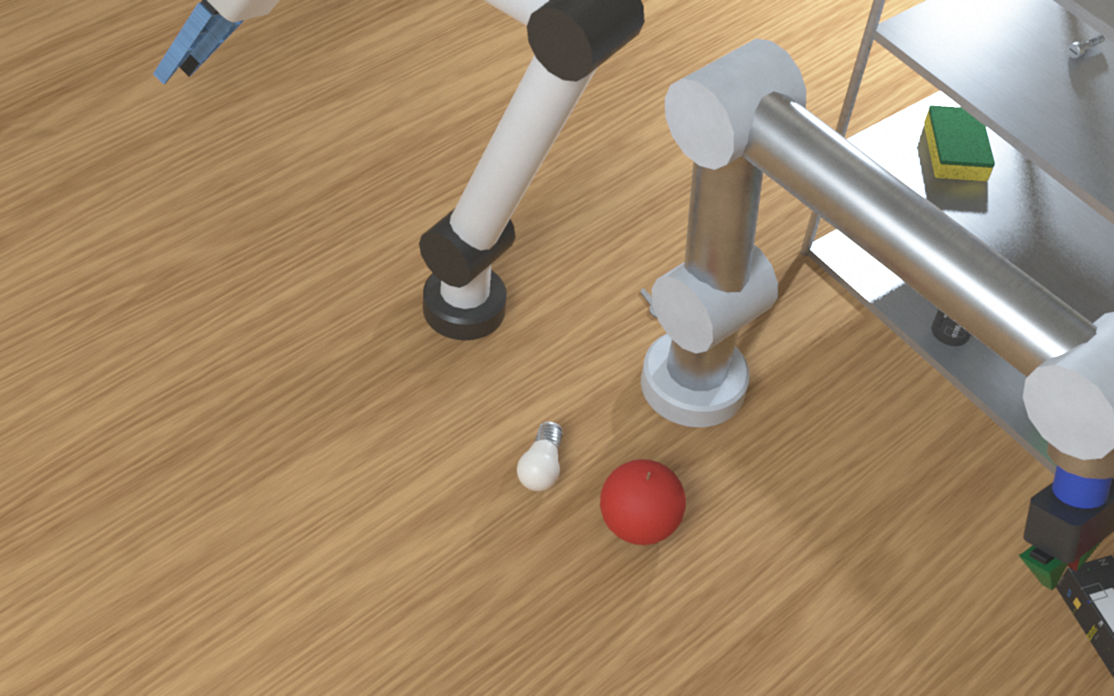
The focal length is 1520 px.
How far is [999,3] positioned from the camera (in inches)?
62.04

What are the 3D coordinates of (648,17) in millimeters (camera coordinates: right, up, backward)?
(123, 443, -2046)

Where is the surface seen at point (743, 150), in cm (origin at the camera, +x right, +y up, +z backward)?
(16.3, 17.3, -133.5)

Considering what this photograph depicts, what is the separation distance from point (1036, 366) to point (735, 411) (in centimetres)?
44.4

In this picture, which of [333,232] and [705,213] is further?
[333,232]

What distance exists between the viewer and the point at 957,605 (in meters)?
1.492

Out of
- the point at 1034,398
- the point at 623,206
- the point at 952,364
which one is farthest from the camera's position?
the point at 623,206

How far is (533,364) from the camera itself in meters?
1.644

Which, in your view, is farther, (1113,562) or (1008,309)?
(1113,562)

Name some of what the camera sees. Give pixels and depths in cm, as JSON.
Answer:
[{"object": "bolt", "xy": [1080, 48], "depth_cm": 151.5}]

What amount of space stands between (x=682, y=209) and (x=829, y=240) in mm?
177

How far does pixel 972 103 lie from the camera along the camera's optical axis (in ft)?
4.819

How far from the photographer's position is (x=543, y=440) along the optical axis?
1538 millimetres

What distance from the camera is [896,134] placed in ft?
5.490

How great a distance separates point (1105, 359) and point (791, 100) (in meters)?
0.349

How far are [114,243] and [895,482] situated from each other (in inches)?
35.25

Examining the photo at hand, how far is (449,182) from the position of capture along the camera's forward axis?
181.4cm

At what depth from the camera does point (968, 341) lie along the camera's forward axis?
170.0 cm
